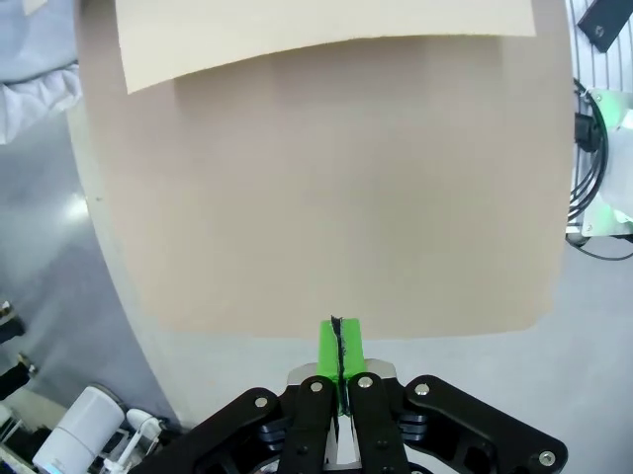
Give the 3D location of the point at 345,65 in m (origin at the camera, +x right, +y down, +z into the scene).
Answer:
(0.025, -0.189, 0.328)

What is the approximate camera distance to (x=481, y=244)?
386mm

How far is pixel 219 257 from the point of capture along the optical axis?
45.4cm

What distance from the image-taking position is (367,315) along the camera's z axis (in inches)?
17.95

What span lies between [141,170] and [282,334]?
0.295 metres

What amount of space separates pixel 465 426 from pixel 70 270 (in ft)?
7.263

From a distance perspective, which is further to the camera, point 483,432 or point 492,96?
point 492,96

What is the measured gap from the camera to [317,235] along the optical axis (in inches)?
16.45

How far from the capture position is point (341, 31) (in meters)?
0.223

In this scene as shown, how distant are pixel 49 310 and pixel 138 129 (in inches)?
90.40

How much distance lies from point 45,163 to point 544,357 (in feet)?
7.870

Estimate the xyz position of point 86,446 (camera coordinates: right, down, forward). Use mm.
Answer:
(-1462, 1216, 1649)

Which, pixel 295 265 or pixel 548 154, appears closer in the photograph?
pixel 548 154

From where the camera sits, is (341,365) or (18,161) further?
(18,161)

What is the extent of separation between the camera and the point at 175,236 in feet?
1.486

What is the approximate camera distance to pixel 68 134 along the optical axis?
53.49 inches

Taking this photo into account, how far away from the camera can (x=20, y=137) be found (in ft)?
4.645

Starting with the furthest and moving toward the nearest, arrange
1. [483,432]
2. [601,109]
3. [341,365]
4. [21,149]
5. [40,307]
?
[40,307], [21,149], [601,109], [341,365], [483,432]

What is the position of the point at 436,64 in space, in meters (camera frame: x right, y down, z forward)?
(0.116, -0.188, 0.312)

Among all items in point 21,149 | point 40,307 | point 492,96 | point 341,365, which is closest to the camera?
point 341,365

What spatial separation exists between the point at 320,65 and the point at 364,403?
0.333m

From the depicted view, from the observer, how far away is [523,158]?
13.20 inches

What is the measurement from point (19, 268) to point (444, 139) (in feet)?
8.809
